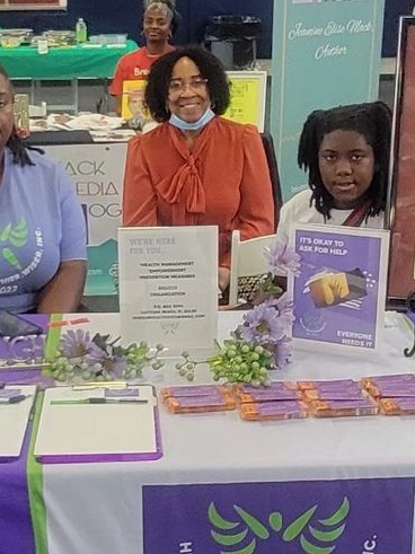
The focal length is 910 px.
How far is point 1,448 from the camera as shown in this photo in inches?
50.6

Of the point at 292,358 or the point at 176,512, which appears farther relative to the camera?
the point at 292,358

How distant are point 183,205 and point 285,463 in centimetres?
148

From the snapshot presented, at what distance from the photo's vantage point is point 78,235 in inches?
87.5

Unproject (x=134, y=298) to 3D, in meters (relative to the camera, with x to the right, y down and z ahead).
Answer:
(-0.12, 0.04, 1.52)

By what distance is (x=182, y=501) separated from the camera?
126cm

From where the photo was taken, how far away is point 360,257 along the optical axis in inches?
60.4

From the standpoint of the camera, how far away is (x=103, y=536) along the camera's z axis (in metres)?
1.26

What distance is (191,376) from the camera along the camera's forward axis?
1.51m

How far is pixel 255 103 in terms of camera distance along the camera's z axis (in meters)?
3.77

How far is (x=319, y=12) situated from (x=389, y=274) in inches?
85.4

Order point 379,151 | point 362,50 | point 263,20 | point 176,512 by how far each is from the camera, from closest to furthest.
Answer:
point 176,512
point 379,151
point 362,50
point 263,20

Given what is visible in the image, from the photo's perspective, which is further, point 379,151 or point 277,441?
point 379,151

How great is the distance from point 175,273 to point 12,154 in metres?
0.81

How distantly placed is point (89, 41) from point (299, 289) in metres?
6.06

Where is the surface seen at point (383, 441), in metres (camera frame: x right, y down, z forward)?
(0.25, 0.23, 1.34)

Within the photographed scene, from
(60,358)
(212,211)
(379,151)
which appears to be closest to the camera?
(60,358)

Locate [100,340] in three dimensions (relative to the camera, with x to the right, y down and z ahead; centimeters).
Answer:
(-18, 11, 154)

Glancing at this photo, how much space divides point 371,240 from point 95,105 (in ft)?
22.2

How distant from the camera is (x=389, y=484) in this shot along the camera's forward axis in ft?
4.24

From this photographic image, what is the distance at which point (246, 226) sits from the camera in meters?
2.69

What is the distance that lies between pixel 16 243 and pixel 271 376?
82 cm

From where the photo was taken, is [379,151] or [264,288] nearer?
[264,288]
